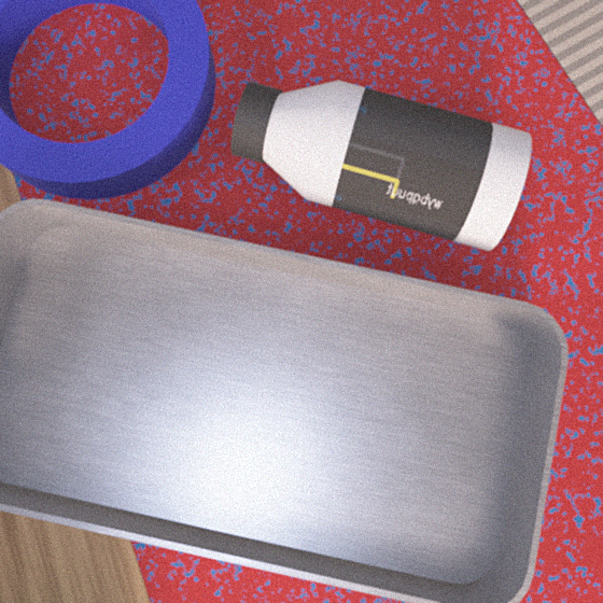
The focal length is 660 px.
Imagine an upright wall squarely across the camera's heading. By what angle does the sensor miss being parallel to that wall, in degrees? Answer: 82
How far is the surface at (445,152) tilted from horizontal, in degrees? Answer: 2
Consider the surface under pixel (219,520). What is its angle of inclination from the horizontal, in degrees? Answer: 0
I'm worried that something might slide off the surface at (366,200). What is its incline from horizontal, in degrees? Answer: 66
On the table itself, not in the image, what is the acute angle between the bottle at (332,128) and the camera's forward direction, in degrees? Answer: 77
